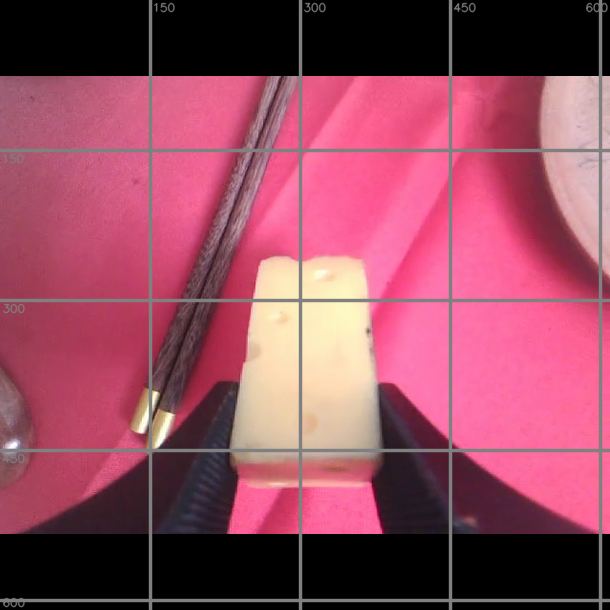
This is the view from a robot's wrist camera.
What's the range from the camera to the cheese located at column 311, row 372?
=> 10.9 cm
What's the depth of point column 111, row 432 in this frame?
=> 16.9 cm
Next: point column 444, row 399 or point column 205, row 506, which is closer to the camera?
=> point column 205, row 506
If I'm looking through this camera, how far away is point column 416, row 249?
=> 17.0 cm
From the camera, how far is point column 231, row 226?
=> 17.6 cm
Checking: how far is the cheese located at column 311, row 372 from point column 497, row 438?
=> 8.5 cm
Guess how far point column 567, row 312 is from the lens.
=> 16.3 cm
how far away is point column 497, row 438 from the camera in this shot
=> 15.7 cm
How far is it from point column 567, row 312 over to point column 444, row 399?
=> 5.2 cm
